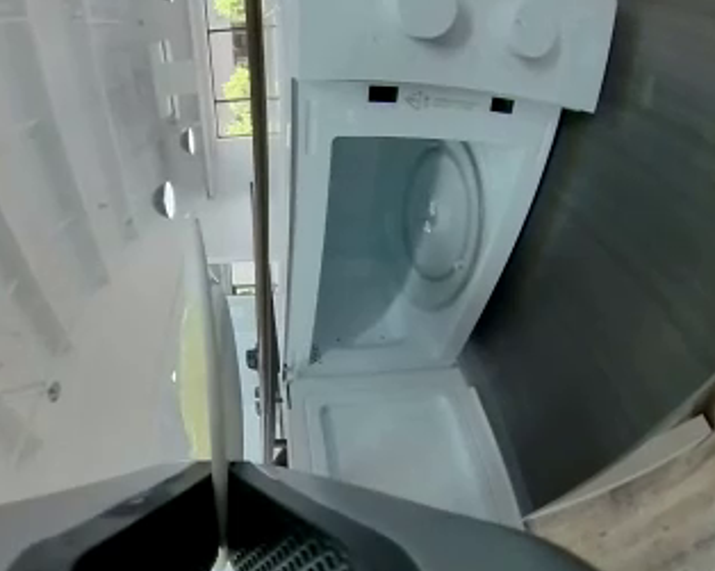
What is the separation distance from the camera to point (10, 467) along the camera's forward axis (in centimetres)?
204.7

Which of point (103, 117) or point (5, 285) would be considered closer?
point (5, 285)

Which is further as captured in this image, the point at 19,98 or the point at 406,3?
the point at 19,98

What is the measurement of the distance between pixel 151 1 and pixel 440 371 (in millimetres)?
6579

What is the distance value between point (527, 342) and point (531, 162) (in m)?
0.184

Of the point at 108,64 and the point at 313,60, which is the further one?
the point at 108,64

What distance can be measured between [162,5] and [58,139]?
297.0 cm

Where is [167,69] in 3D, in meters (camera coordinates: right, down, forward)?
(-2.951, -3.826, 4.714)

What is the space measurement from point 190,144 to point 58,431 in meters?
5.336

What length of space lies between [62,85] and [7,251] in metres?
2.379

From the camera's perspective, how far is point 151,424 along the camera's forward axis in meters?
3.209

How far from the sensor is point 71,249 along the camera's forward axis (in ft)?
11.773

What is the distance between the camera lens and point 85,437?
109.52 inches

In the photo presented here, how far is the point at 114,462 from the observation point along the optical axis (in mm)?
2782

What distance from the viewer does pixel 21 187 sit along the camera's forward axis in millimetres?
2534

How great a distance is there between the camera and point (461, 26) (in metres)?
0.203

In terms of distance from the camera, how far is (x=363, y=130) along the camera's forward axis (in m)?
0.256

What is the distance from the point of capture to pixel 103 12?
333.3 cm

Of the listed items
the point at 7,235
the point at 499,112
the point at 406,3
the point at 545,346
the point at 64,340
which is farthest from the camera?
the point at 64,340

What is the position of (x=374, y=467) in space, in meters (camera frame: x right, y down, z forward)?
(0.028, 0.196, 0.361)

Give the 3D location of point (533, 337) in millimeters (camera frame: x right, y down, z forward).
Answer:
(190, 53, 376)

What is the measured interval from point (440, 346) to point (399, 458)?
15.5 centimetres

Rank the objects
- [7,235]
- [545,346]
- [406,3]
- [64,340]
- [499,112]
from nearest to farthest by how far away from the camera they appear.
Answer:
[406,3]
[499,112]
[545,346]
[7,235]
[64,340]
